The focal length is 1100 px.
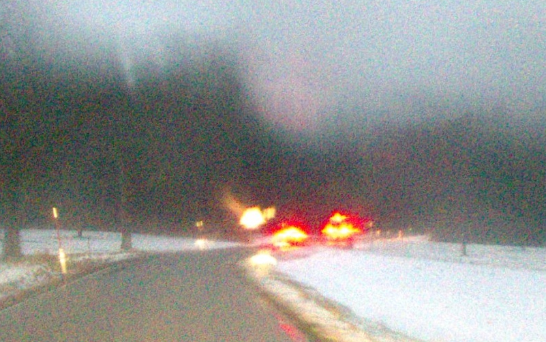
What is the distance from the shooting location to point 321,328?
17.2 m

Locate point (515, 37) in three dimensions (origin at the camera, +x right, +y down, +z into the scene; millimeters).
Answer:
(1384, -720, 6428)

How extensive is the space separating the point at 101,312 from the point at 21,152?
26.6m

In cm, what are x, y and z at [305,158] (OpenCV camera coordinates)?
(165, -59, 5684)

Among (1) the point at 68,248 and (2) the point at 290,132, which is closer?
(1) the point at 68,248

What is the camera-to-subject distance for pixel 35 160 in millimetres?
44596

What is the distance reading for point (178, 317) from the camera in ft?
62.0

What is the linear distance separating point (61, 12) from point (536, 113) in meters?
37.7

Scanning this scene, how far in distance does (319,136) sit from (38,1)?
1782cm

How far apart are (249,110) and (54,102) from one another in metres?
16.7

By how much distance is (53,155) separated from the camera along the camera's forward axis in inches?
1730

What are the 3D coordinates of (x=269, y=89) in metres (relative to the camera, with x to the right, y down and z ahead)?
(-0.18, -4.01, 56.91)

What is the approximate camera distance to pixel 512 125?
6.48m

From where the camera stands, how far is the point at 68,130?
44.5 metres

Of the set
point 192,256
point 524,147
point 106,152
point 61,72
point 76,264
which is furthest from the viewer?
point 106,152

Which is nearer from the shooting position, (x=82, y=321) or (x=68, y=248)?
(x=82, y=321)

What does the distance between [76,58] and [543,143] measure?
1493 inches

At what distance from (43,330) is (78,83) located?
31760 millimetres

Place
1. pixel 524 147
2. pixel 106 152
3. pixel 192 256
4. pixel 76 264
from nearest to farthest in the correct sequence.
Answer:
1. pixel 524 147
2. pixel 76 264
3. pixel 192 256
4. pixel 106 152

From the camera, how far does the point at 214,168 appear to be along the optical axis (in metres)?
56.8

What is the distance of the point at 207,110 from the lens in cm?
5674

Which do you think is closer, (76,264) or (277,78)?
(76,264)

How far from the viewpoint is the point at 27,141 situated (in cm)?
4513
